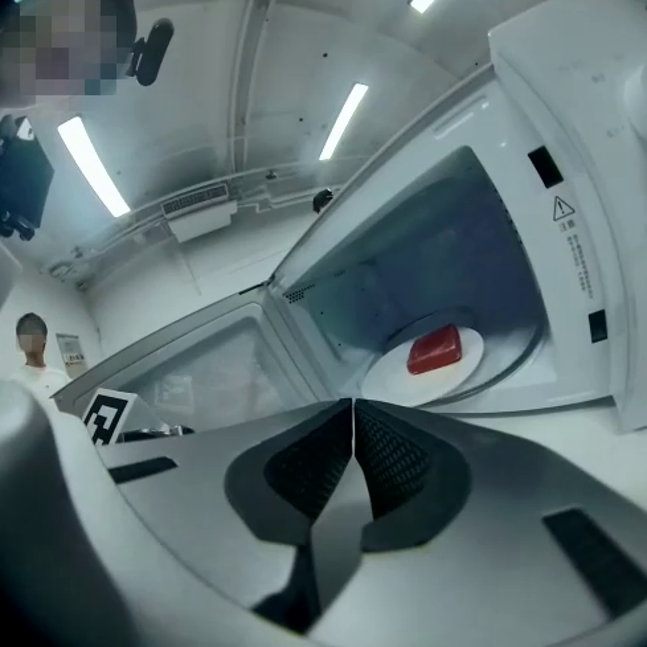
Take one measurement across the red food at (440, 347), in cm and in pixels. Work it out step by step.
Real span ≈ 6.0 cm
Endpoints: (409, 358), (461, 340)
Apparent span = sqrt((461 - 409)^2 + (358 - 340)^2) = 55 px
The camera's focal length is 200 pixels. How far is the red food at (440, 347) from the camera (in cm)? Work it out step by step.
Distance from the camera = focal length * real span / apparent span = 200 * 6.0 / 55 = 21.8 cm
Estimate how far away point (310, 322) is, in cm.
30.6
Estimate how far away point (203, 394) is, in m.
0.20
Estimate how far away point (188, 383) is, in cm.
19.8
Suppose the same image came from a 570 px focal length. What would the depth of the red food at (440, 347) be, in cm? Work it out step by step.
Distance from the camera = focal length * real span / apparent span = 570 * 6.0 / 55 = 62.2 cm
